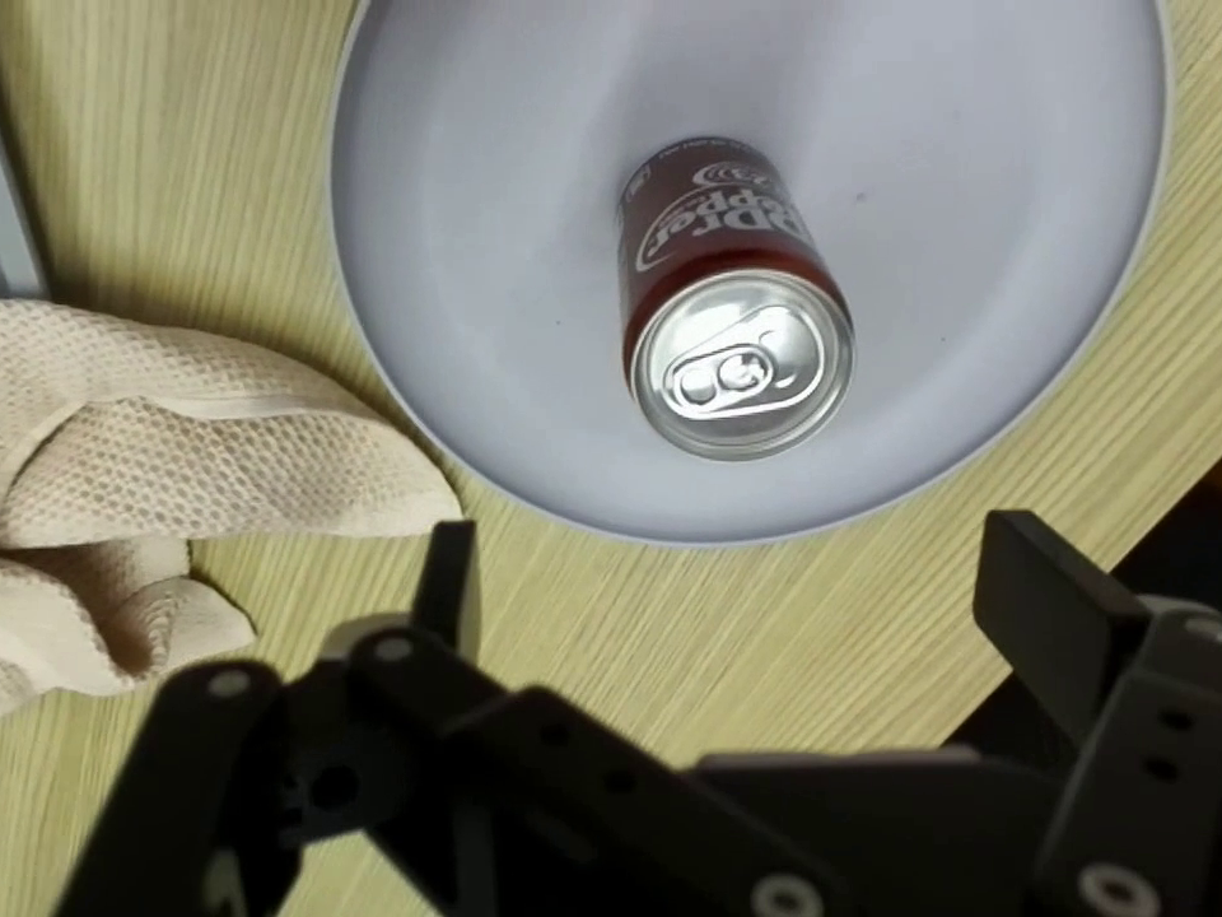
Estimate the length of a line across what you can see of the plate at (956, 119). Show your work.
Real size ≈ 26.2 cm
Edge pixels: (341, 272), (1128, 272)
Apparent size = 1128 - 341 = 787 px
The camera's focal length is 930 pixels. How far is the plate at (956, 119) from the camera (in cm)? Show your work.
Depth = focal length · real size / apparent size = 930 · 26.2 / 787 = 31.0 cm
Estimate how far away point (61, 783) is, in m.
0.497
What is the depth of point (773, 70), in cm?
28.7
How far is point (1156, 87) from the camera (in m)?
0.277
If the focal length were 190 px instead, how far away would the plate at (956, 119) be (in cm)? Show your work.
Depth = focal length · real size / apparent size = 190 · 26.2 / 787 = 6.3 cm
